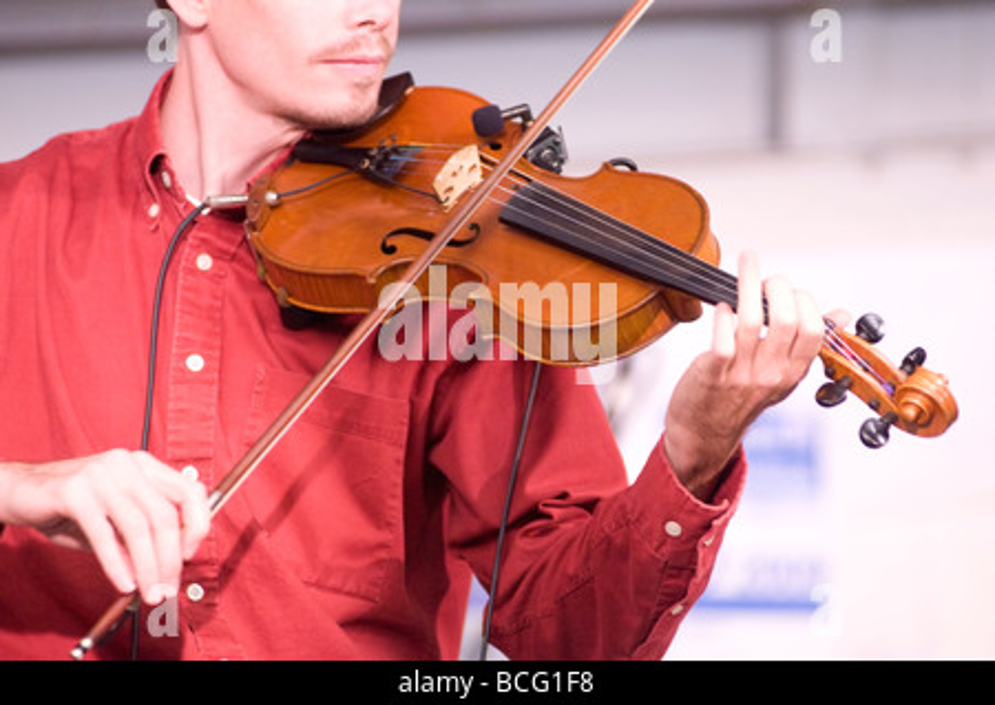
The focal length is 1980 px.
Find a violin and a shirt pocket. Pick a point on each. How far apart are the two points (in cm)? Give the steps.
Violin: at (531, 248), depth ≈ 128.9 cm
Shirt pocket: at (330, 485), depth ≈ 137.5 cm
Offset in the image plane ≈ 21.1 cm
Depth offset = 137.5 − 128.9 = 8.6 cm
Straight-line distance = √(offset in the image plane² + depth offset²) = √(21.1² + 8.6²) = 22.8 cm
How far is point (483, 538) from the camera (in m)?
1.406
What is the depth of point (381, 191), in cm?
137.5
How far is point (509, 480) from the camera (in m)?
1.373
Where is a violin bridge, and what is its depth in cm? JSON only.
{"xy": [458, 177], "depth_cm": 133.9}
